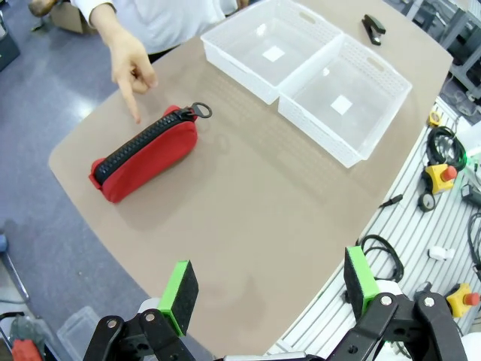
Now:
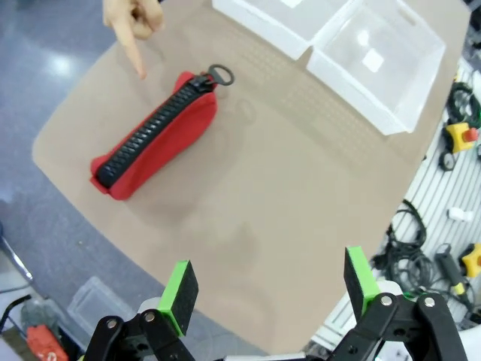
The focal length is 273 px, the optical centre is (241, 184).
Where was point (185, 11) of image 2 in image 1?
[184, 63]
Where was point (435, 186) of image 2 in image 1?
[414, 226]
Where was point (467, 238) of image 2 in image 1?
[453, 277]
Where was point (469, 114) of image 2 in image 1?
[451, 157]
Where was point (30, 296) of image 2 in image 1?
[23, 313]
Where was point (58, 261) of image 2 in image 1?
[56, 286]
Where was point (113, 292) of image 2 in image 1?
hidden
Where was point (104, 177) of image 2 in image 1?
[99, 175]
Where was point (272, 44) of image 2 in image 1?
[251, 92]
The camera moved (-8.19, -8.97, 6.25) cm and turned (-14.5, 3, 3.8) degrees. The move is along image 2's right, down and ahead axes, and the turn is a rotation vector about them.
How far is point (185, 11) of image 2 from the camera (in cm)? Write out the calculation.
Match in image 1: (184, 63)
Lens distortion: too large to triangulate
Depth ~ 43.7 cm
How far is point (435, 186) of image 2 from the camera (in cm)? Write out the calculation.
Match in image 1: (414, 226)
Lens distortion: too large to triangulate
Depth ~ 61.6 cm
